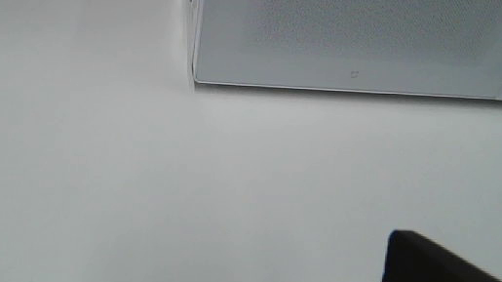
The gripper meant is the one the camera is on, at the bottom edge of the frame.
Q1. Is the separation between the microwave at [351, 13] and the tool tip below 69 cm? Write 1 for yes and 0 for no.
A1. 1

